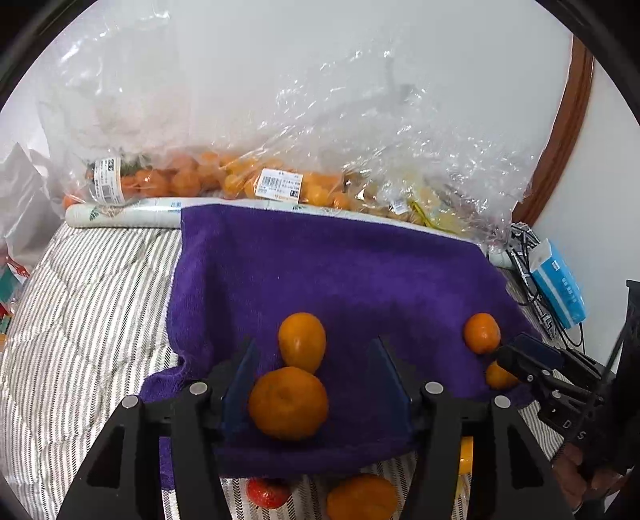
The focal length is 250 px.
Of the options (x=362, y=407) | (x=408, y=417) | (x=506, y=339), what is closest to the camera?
(x=408, y=417)

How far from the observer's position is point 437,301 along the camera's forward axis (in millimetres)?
240

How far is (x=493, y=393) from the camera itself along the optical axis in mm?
170

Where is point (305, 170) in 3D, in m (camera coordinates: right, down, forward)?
(-0.014, -0.137, 0.293)

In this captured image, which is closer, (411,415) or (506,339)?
(411,415)

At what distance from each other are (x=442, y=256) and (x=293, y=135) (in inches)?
9.51

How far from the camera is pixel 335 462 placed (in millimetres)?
100

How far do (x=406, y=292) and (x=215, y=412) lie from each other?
0.215 m

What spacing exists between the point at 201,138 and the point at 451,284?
368 millimetres

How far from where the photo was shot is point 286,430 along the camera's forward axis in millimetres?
108

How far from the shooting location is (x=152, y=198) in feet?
0.699

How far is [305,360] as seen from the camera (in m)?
0.147

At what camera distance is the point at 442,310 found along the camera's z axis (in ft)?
0.766

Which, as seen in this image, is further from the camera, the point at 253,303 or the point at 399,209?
the point at 399,209

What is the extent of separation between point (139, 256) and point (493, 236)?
0.450 meters

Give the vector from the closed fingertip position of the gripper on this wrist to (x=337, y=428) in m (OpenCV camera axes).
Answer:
(0.014, 0.063, 0.008)

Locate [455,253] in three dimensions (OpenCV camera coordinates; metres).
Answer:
(0.180, -0.031, 0.282)

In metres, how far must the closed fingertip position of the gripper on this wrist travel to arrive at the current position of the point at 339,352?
0.057

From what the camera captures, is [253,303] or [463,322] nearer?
[253,303]

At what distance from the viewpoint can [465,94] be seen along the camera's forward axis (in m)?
0.281

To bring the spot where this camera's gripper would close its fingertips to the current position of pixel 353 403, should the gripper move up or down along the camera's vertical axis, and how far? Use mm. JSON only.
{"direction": "down", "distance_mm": 52}

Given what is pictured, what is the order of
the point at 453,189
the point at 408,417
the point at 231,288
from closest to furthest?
the point at 408,417, the point at 231,288, the point at 453,189

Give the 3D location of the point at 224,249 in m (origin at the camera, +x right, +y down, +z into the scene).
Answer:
(-0.076, -0.024, 0.194)

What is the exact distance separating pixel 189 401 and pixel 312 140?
30.5 centimetres

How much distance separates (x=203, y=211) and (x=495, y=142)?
0.544m

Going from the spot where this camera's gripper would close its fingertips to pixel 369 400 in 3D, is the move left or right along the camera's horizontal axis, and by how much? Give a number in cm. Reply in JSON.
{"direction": "right", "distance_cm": 3.9}

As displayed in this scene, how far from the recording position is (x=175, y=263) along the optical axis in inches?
8.08
